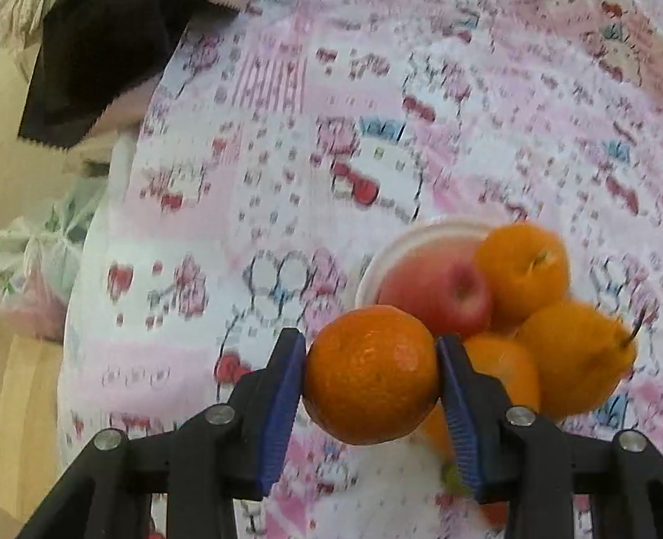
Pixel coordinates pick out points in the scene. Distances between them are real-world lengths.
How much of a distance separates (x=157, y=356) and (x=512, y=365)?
0.238 metres

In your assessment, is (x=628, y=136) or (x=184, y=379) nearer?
(x=184, y=379)

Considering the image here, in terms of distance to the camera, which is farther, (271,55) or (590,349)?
(271,55)

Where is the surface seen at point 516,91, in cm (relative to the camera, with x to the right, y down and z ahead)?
(25.3, -24.5, 45.2)

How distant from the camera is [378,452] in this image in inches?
9.65

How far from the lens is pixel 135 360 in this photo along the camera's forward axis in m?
0.261

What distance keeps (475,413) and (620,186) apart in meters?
0.452

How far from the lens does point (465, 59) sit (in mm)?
477

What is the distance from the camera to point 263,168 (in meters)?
0.353

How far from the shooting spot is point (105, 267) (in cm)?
29.8

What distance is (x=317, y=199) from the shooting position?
345mm

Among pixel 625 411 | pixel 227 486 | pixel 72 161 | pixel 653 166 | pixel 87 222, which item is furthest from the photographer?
pixel 72 161

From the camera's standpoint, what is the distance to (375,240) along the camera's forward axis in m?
0.329

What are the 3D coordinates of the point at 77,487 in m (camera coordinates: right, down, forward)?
(-0.052, 0.045, 0.057)

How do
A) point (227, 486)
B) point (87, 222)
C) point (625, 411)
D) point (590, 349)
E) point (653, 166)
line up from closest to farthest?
point (227, 486) → point (590, 349) → point (625, 411) → point (653, 166) → point (87, 222)

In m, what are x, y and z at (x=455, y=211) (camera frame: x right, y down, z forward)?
(0.117, -0.054, 0.351)

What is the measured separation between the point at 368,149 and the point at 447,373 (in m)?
0.319

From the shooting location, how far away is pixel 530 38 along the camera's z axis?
542 mm

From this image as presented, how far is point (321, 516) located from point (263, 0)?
66.9 centimetres

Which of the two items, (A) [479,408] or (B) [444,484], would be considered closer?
(A) [479,408]

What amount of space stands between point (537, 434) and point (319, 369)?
0.061 m

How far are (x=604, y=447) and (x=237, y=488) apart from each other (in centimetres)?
7.9

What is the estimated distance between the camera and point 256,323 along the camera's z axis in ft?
0.937
